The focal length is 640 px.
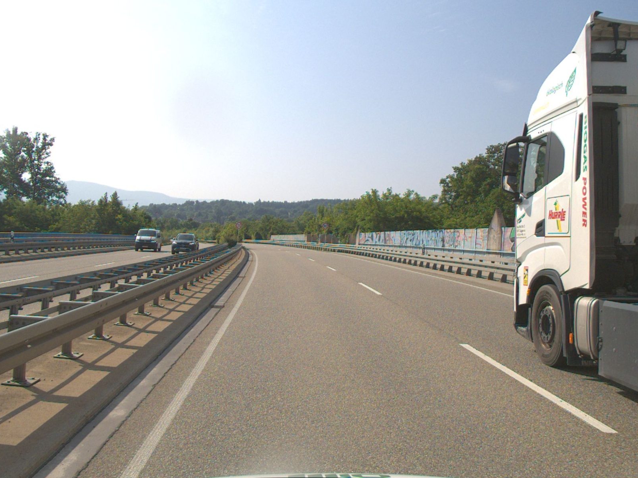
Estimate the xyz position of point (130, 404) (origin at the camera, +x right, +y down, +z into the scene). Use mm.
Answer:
(-1717, 1437, 5828)

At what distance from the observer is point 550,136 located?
26.7 feet

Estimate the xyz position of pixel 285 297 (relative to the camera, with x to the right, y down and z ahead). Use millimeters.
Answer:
(-848, 1408, 16250)

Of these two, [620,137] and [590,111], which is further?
[590,111]

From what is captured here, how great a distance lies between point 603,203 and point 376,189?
61390 millimetres

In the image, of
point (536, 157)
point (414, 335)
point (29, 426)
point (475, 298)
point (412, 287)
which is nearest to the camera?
point (29, 426)

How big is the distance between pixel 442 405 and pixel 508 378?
1511mm

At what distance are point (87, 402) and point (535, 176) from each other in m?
5.69

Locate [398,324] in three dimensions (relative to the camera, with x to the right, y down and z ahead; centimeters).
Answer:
(141, 145, 1152)

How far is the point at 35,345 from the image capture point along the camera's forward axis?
5.41 meters

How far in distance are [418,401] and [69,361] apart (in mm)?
3868

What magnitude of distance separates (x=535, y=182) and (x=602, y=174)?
3.99 ft

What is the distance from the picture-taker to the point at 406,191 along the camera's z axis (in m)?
70.2

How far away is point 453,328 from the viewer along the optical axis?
11.2 meters

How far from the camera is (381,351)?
871 cm

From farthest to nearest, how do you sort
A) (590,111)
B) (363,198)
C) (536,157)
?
(363,198), (536,157), (590,111)

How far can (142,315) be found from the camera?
11118 millimetres

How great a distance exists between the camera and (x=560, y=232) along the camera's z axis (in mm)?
7885

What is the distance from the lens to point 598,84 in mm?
7123

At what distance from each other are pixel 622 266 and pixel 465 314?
6.80 m

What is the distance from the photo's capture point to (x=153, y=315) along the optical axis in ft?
37.2

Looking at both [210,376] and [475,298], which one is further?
[475,298]
